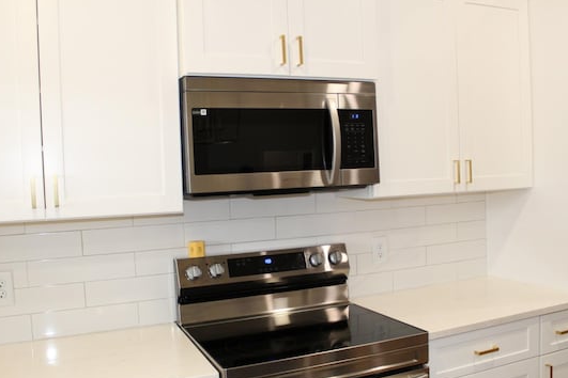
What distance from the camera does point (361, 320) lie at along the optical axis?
2211 mm

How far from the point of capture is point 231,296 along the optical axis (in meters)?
2.24

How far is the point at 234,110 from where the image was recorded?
1999 millimetres

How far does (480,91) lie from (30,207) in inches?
71.5

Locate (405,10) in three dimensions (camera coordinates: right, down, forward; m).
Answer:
(0.48, -0.70, 2.33)

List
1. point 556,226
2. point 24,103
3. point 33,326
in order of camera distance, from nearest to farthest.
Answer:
point 24,103, point 33,326, point 556,226

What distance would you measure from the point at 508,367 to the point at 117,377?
147 cm

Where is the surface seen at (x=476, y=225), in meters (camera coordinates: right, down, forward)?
(0.96, 0.18, 2.91)

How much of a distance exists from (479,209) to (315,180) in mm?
1184

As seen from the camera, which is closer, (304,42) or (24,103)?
(24,103)

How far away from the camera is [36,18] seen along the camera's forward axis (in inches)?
69.8

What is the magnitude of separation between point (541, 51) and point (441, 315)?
125cm

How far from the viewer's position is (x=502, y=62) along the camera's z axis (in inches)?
101

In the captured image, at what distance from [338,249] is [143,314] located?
0.82m

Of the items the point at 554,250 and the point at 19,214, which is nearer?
the point at 19,214

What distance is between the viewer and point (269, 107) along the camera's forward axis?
2051 millimetres

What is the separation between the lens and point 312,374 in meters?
1.80

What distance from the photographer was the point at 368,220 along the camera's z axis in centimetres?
263

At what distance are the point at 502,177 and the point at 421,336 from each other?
0.92 m

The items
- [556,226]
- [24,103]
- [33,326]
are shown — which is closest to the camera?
[24,103]

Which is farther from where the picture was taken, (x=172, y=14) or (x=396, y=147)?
(x=396, y=147)

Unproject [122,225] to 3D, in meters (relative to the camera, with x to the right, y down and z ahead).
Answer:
(-0.59, 0.14, 2.18)

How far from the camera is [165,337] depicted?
6.74 ft
